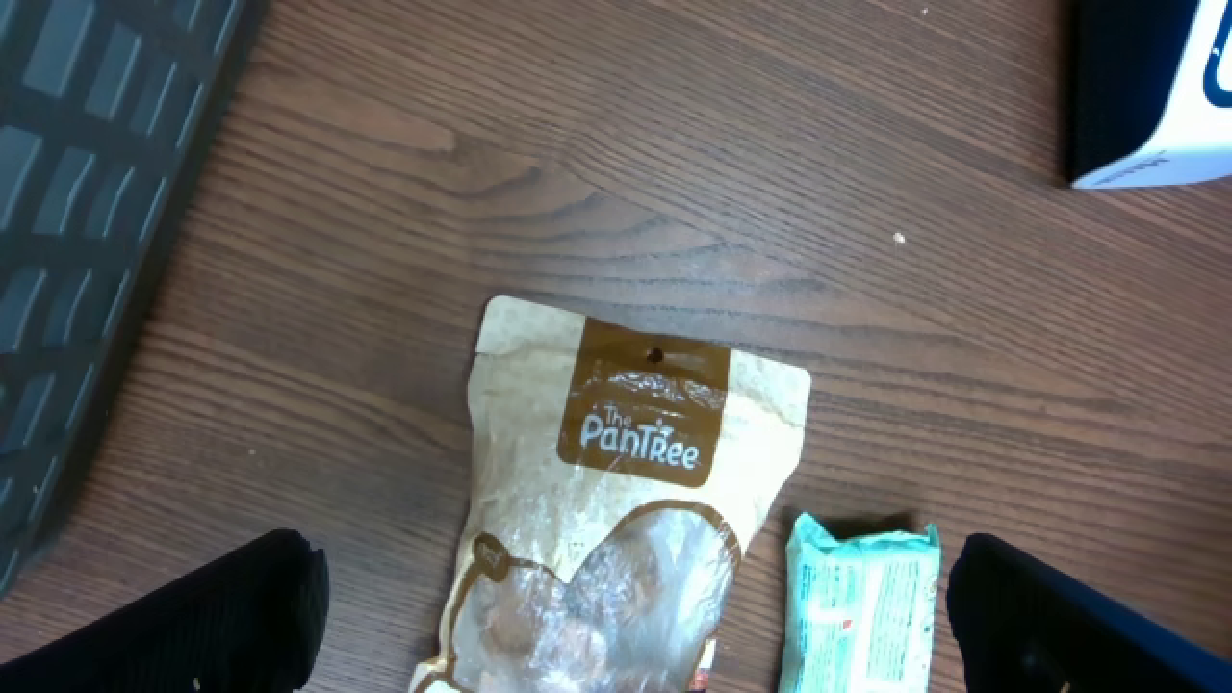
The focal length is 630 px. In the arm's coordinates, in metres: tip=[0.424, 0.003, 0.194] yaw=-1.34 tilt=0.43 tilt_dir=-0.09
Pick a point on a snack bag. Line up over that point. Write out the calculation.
Snack bag: at (640, 426)
Going straight down, the gripper lands at: (557, 406)
Gap right in the picture ≈ 0.035 m
Gap up in the picture ≈ -0.009 m
Picture right, in the arm's axes = (cos(yaw), sin(yaw)) = (cos(-1.34), sin(-1.34)) = (0.229, -0.973)
Picture up, in the arm's axes = (-sin(yaw), cos(yaw)) = (0.973, 0.229)
Move = gap right * picture right + gap up * picture up = 0.035 * (0.229, -0.973) + (-0.009) * (0.973, 0.229) = (-0.001, -0.036) m
New position = tip + move = (0.424, 0.003) + (-0.001, -0.036) = (0.423, -0.033) m
Length of the move = sqrt((-0.001)^2 + (-0.036)^2) = 0.036 m
Lined up to begin with (within 0.02 m)? 0.036 >= 0.02, so no
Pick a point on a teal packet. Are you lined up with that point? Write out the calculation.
Teal packet: at (861, 580)
Going straight down, the gripper lands at: (557, 406)
Gap right in the picture ≈ 0.140 m
Gap up in the picture ≈ -0.082 m
Picture right, in the arm's axes = (cos(yaw), sin(yaw)) = (cos(-1.34), sin(-1.34)) = (0.229, -0.973)
Picture up, in the arm's axes = (-sin(yaw), cos(yaw)) = (0.973, 0.229)
Move = gap right * picture right + gap up * picture up = 0.140 * (0.229, -0.973) + (-0.082) * (0.973, 0.229) = (-0.048, -0.155) m
New position = tip + move = (0.424, 0.003) + (-0.048, -0.155) = (0.376, -0.152) m
Length of the move = sqrt((-0.048)^2 + (-0.155)^2) = 0.162 m
Lined up (within 0.02 m)? 0.162 >= 0.02, so no
